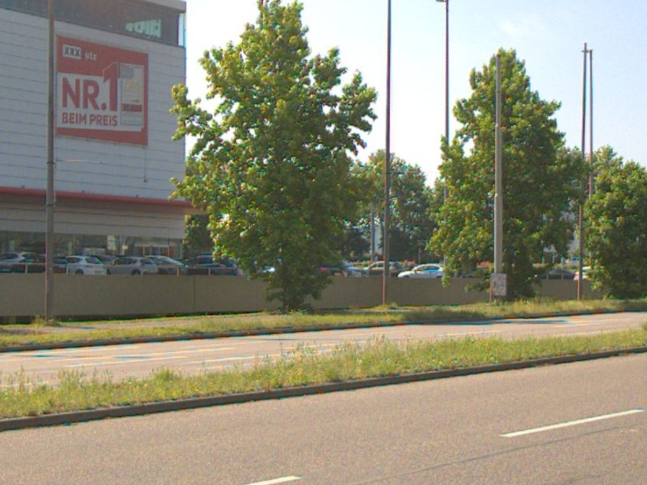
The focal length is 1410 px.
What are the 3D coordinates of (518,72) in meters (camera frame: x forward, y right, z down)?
(59.65, 8.24, -6.86)

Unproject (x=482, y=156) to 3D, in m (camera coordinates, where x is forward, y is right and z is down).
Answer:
(59.86, 6.75, -3.48)

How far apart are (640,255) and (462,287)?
988cm

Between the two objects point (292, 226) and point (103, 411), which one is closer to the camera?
point (103, 411)

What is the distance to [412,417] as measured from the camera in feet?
46.2

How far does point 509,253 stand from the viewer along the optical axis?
58554 mm

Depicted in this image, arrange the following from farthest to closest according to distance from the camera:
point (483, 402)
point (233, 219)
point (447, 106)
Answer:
point (447, 106) > point (233, 219) > point (483, 402)

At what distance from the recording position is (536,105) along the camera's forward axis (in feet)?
193

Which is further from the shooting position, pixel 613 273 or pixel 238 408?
pixel 613 273

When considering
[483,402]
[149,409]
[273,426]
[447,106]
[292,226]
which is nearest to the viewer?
[273,426]

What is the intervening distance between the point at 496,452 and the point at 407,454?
0.78m

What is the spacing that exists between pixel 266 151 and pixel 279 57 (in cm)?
341

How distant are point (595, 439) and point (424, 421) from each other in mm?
1889

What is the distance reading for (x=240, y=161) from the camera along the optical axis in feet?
155

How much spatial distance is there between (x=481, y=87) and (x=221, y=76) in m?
16.4

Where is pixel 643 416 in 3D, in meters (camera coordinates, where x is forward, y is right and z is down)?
(14.51, 3.30, 1.71)

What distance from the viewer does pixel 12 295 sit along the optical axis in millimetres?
44076

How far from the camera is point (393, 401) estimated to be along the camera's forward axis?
51.0 ft

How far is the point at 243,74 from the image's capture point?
47.0 meters

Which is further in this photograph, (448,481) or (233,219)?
(233,219)

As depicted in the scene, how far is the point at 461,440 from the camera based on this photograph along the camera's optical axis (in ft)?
40.3

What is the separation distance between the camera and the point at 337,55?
46281 millimetres

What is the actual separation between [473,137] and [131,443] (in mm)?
50821
